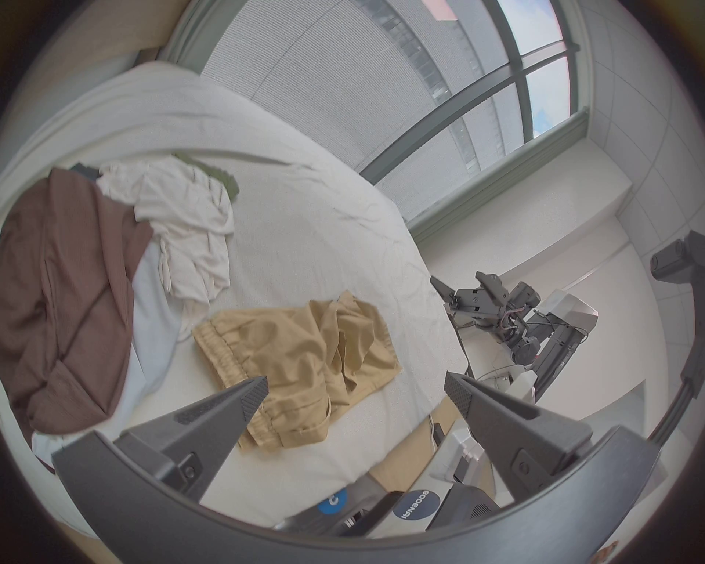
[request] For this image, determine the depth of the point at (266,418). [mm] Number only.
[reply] 175
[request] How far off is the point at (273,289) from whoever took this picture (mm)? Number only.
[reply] 346
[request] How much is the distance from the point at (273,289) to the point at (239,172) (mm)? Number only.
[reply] 334
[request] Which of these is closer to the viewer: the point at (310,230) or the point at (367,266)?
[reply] point at (310,230)
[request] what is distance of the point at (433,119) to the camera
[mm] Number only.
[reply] 1058
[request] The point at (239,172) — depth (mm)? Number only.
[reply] 404
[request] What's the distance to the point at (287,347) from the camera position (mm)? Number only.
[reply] 211
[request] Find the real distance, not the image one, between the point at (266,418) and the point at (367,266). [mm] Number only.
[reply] 543
